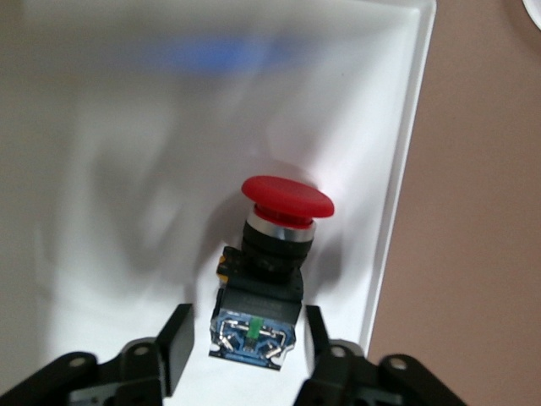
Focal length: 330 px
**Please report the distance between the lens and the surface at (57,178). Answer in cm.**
Approximately 17.2 centimetres

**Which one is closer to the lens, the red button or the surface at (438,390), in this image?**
The surface at (438,390)

